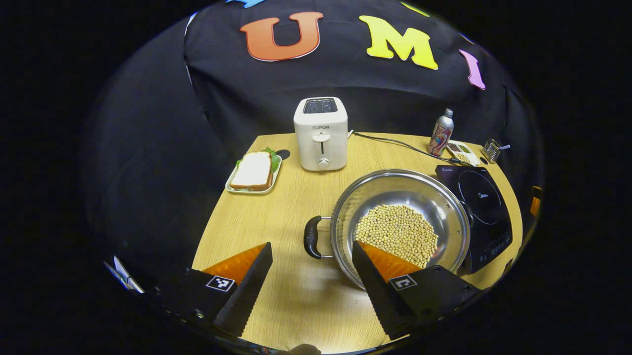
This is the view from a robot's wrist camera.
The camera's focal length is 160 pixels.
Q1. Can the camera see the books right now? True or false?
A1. False

Q2. What distance is the spot at 388,243 from the camera at? Reply in plain English.
A2. The camera is separated from the spot at 388,243 by 24.1 cm.

Q3. Is distance camera to the spot at 224,240 smaller than 10 cm? True or false?
A3. False

Q4. distance camera the white toaster
Reply in plain English.
A4. The white toaster sits 31.1 cm from the camera.

